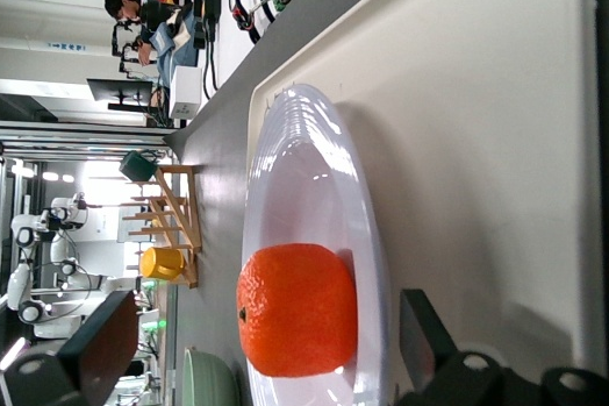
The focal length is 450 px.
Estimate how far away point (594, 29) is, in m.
0.12
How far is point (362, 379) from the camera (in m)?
0.18
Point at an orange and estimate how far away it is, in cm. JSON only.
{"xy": [295, 298], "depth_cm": 21.8}
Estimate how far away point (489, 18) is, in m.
0.15
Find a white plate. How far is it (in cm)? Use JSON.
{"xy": [308, 197], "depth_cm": 30.2}
